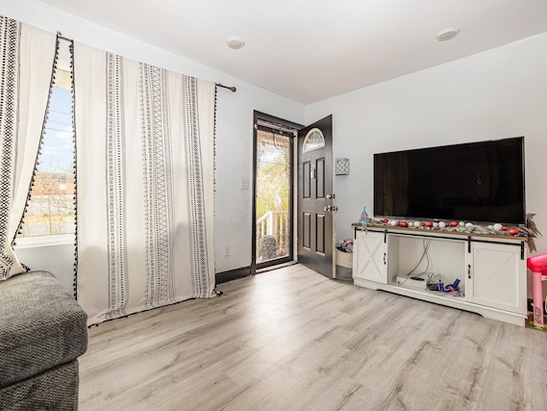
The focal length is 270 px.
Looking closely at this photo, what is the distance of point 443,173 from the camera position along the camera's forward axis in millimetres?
2725

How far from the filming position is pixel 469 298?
2429 millimetres

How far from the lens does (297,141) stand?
4210 millimetres

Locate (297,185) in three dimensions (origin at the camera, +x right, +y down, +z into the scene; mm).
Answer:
(373, -318, 4190)

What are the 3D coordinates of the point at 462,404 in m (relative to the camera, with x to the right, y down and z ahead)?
(0.93, 0.98, 1.34)

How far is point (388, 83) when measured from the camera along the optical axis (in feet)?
11.1

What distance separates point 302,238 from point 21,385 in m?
3.37

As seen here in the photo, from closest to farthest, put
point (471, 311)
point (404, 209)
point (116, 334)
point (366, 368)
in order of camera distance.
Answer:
point (366, 368), point (116, 334), point (471, 311), point (404, 209)

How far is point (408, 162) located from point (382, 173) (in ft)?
0.98

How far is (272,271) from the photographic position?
3.68 m

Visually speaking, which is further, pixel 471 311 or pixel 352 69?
pixel 352 69

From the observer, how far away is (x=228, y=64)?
2.95 m

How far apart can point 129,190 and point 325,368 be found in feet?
6.79

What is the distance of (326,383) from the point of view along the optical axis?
1.47 m

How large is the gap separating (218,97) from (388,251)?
8.59ft

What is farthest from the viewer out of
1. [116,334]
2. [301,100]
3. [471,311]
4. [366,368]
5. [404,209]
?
[301,100]

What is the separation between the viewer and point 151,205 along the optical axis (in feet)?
8.04

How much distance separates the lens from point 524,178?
225 cm

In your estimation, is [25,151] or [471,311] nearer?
[25,151]

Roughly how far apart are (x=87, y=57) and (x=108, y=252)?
1.60 meters

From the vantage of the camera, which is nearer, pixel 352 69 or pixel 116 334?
pixel 116 334

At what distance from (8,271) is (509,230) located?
3.82m

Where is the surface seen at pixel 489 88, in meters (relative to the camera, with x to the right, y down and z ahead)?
(2.16, -1.17, 2.71)
